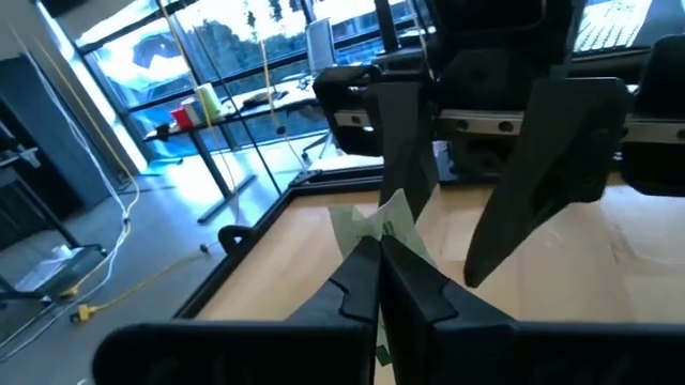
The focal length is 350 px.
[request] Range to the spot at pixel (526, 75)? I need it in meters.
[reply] 0.154 m
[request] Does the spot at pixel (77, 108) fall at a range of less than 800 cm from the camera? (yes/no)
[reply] Yes
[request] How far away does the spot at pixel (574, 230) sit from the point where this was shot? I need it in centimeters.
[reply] 42.6 cm
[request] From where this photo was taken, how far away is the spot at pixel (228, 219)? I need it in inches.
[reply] 117.3 in
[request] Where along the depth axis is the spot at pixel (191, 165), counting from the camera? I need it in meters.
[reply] 4.854 m
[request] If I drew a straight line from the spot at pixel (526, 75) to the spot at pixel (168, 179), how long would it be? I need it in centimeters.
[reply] 507.1 cm
